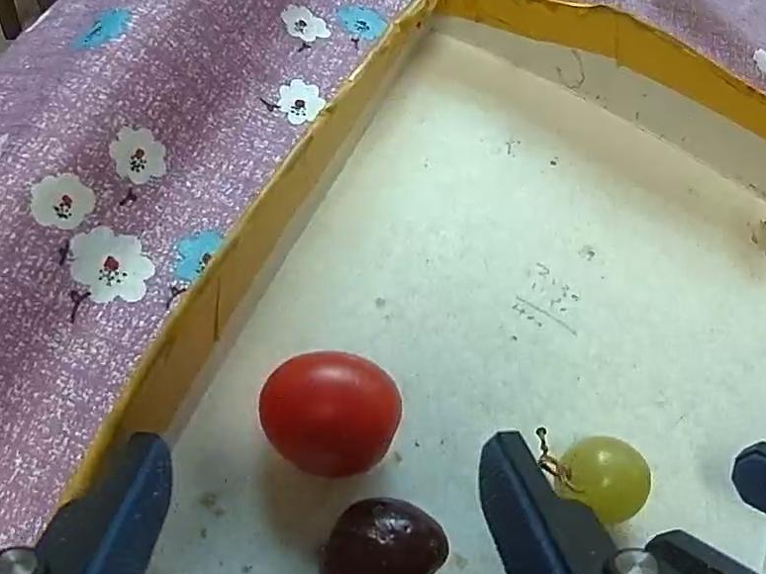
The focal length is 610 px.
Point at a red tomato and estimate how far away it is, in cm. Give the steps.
Pixel: (329, 410)
Edges: (261, 390), (394, 434)
Apparent size = sqrt((394 - 261)^2 + (434 - 390)^2) = 140 px
True size ≈ 3.2 cm
Distance from the camera = focal length * true size / apparent size = 610 * 3.2 / 140 = 13.9 cm
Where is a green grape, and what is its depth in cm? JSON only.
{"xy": [604, 472], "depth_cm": 13.5}
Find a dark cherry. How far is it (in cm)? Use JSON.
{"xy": [383, 548], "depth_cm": 12.1}
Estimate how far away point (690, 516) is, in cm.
14.9
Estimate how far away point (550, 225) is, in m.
0.194
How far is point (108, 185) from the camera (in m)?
0.172
